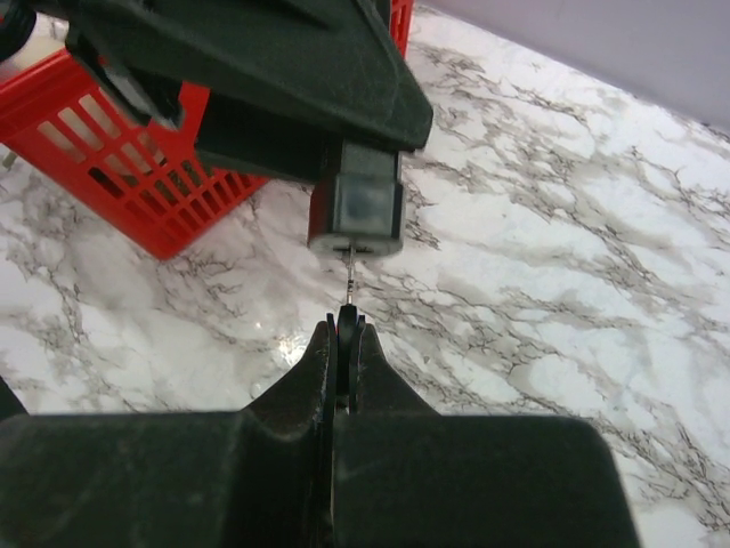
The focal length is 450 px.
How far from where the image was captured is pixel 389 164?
4.73 inches

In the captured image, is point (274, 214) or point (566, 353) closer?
point (566, 353)

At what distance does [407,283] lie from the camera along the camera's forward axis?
17.62 inches

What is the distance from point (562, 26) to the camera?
0.555 metres

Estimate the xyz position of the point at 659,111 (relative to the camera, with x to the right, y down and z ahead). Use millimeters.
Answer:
(351, -198, 532)

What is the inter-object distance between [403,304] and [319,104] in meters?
0.337

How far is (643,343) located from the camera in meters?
0.402

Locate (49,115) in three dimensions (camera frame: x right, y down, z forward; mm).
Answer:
(-202, -102, 280)

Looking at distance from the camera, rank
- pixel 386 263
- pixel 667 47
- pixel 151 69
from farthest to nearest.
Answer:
1. pixel 667 47
2. pixel 386 263
3. pixel 151 69

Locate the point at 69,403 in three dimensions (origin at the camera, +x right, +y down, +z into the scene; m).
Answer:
(-0.280, 0.119, 0.414)

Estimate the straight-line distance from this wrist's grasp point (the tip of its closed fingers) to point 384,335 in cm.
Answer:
27.8

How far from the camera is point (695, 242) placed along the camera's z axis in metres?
0.446

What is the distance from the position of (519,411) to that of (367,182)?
327mm

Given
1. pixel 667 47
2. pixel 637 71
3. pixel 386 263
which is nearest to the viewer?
pixel 386 263

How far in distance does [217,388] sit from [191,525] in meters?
0.411

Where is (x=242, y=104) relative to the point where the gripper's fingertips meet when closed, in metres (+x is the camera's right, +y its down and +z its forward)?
(-0.042, -0.085, 0.021)

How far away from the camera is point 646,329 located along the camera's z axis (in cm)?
40.8

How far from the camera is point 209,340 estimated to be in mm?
434

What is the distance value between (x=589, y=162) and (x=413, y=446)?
0.549m

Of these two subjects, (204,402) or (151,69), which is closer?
(151,69)

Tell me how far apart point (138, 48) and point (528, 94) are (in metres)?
0.553

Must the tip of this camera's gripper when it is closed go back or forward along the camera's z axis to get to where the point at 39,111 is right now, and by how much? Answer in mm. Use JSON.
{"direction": "forward", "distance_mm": 125}

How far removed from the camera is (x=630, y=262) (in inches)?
17.36

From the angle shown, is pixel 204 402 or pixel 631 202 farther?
pixel 631 202

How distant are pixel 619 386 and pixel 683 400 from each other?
5.2 centimetres

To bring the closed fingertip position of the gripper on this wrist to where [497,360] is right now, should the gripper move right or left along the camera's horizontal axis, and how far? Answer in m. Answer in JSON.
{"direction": "right", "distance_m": 0.124}

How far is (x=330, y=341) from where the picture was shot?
0.413 feet
